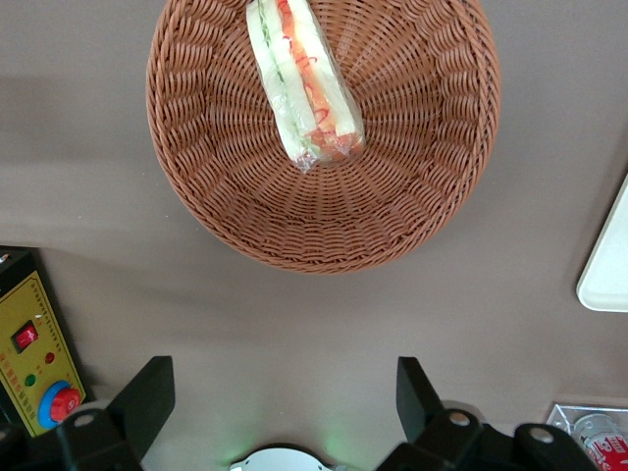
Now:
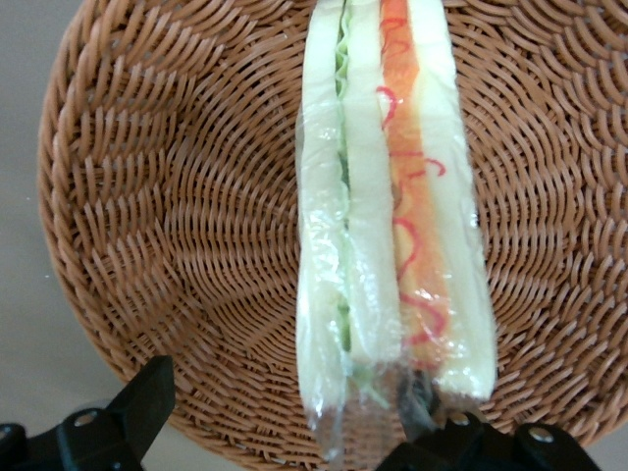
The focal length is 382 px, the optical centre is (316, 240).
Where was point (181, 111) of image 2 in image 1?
[203, 89]
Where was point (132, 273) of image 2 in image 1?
[211, 186]
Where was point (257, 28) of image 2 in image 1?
[224, 31]
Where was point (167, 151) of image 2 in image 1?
[204, 114]
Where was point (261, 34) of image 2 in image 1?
[227, 33]
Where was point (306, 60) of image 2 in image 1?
[250, 37]
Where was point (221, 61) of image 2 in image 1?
[213, 55]
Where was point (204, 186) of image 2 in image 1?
[230, 125]
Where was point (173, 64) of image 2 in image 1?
[192, 66]
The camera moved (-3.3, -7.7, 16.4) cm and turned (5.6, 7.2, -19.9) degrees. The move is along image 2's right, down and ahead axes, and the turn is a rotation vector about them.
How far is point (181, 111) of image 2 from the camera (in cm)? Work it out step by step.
Same point in image 1: (203, 89)
Lens distortion: small
Without the rotation = (203, 89) rotated by (-5.6, -7.2, 19.9) degrees = (208, 88)
Parallax in x = 208 - 181 = 27 px
Pixels from centre = 208 - 316 = -108 px
Depth = (focal length × move right - pixels from centre × move ahead) / parallax = (382 × (-3.3) - (-108) × 16.4) / 27 = (-1260.6 - (-1771.2)) / 27 = 510.6 / 27 = 18.9 cm
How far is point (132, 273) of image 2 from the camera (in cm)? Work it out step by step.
Same point in image 1: (211, 186)
Lens distortion: small
Without the rotation = (211, 186) rotated by (-5.6, -7.2, 19.9) degrees = (179, 180)
Parallax in y = 180 - 273 = -93 px
Pixels from centre = 180 - 240 = -60 px
Depth = (focal length × move down - pixels from centre × move ahead) / parallax = (382 × (-7.7) - (-60) × 16.4) / (-93) = (-2941.4 - (-984)) / (-93) = -1957.4 / (-93) = 21.0 cm
